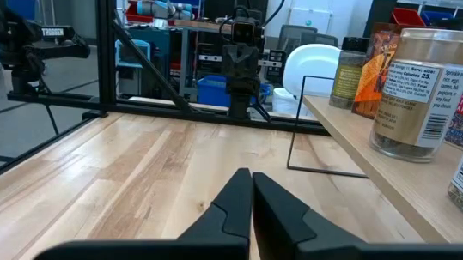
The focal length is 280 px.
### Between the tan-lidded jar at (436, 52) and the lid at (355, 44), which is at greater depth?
lid

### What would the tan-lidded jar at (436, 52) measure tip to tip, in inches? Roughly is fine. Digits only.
4

